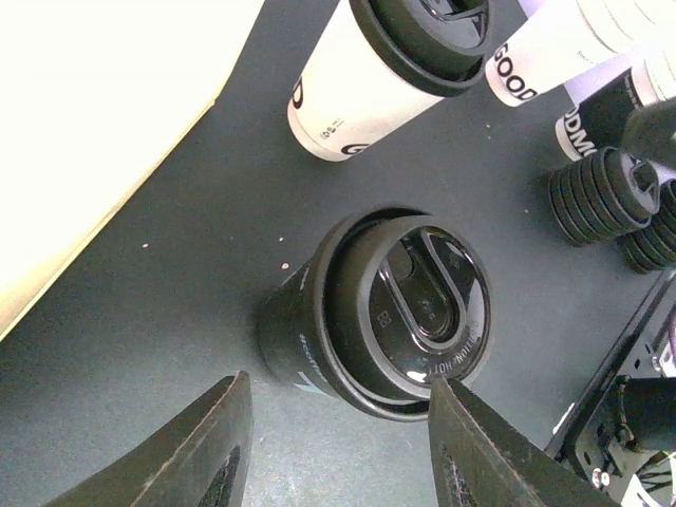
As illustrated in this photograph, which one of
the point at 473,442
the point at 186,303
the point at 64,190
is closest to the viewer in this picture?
the point at 473,442

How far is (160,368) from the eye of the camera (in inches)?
8.05

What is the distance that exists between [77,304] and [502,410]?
11.63 inches

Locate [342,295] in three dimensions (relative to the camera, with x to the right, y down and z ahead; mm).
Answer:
(1, 14, 148)

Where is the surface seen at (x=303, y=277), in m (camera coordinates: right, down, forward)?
(-0.015, 0.009, 0.170)

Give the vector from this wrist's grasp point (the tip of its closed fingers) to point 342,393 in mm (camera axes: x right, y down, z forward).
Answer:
(1, 17, 56)

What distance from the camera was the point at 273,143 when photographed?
278 mm

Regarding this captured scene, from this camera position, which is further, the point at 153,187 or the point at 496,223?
the point at 496,223

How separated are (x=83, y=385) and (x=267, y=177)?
0.153 meters

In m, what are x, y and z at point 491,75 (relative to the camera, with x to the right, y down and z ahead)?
(0.164, -0.195, 0.444)

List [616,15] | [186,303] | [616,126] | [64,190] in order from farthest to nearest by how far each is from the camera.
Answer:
[616,126] → [616,15] → [186,303] → [64,190]

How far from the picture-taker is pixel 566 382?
37.1 centimetres

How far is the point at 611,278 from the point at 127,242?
49.2 cm

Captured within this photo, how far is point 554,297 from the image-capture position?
39.8 centimetres

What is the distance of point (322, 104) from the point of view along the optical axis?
0.823 ft

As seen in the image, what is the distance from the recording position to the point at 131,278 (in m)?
0.210

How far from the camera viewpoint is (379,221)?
168 millimetres

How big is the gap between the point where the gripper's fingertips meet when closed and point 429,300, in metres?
0.077

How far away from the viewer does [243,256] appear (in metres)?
0.244

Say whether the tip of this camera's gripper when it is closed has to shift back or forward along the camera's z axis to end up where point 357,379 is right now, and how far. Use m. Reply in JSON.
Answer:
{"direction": "forward", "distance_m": 0.053}

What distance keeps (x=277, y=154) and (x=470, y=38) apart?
13.5 cm

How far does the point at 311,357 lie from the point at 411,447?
15.0 centimetres

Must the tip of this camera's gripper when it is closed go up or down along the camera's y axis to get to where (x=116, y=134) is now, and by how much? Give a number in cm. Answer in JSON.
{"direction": "up", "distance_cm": 7.0}

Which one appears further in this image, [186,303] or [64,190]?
[186,303]

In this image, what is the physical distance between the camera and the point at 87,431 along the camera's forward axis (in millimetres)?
182

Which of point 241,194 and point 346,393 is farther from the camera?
point 241,194

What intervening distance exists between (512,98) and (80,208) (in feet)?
1.438
